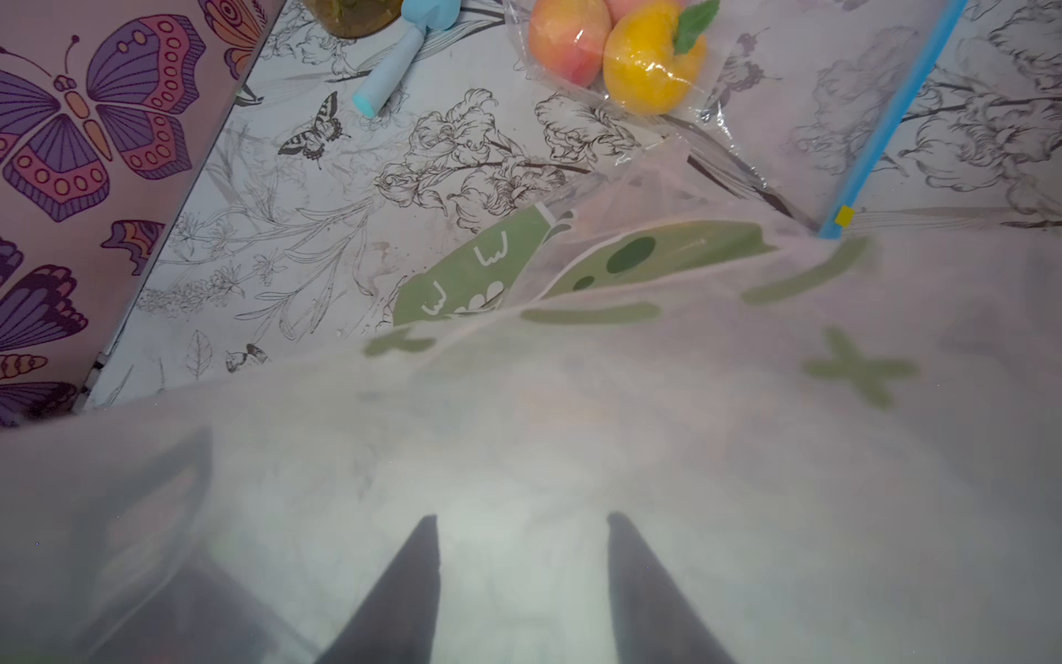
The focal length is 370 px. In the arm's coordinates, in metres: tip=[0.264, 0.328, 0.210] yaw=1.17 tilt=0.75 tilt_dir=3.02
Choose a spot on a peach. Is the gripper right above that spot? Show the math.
Peach: at (569, 24)
Spot straight below the gripper: (589, 465)
Error right in the image ≈ 0.003 m
Error up in the image ≈ 0.306 m
Image right, in the arm's axes = (cos(yaw), sin(yaw)) = (cos(1.17), sin(1.17)) = (0.390, 0.921)
Image up, in the arm's axes = (-sin(yaw), cos(yaw)) = (-0.921, 0.390)
Move = error right × image right + error up × image up = 0.003 × (0.390, 0.921) + 0.306 × (-0.921, 0.390) = (-0.281, 0.122) m
New position = tip + move = (0.264, 0.328) + (-0.281, 0.122) = (-0.017, 0.450) m
Length of the move = √((-0.281)² + 0.122²) = 0.306 m
Lined up (within 0.02 m)? 0.306 ≥ 0.02, so no
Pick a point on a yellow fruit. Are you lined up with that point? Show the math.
Yellow fruit: at (650, 77)
Spot straight below the gripper: (589, 465)
Error right in the image ≈ 0.059 m
Error up in the image ≈ 0.258 m
Image right, in the arm's axes = (cos(yaw), sin(yaw)) = (cos(1.17), sin(1.17)) = (0.390, 0.921)
Image up, in the arm's axes = (-sin(yaw), cos(yaw)) = (-0.921, 0.390)
Move = error right × image right + error up × image up = 0.059 × (0.390, 0.921) + 0.258 × (-0.921, 0.390) = (-0.215, 0.155) m
New position = tip + move = (0.264, 0.328) + (-0.215, 0.155) = (0.049, 0.483) m
Length of the move = √((-0.215)² + 0.155²) = 0.265 m
Lined up (within 0.02 m)? 0.265 ≥ 0.02, so no
